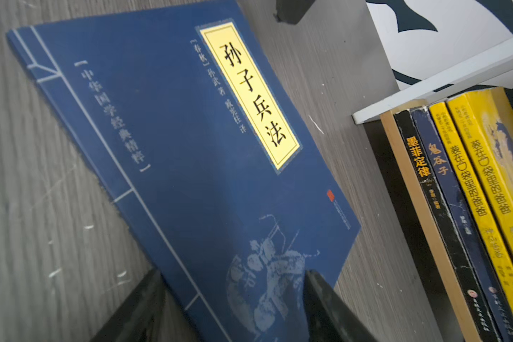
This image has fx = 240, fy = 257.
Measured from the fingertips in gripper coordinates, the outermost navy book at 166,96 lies 3.2 centimeters left, 5.4 centimeters up and 5.6 centimeters forward.
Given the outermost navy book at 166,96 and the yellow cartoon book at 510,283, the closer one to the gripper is the outermost navy book.
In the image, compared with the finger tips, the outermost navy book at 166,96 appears higher.
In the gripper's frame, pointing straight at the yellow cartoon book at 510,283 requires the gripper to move down.
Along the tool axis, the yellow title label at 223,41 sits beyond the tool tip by 10.4 centimeters.
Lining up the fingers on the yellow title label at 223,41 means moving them 0.4 centimeters left and 7.4 centimeters up.
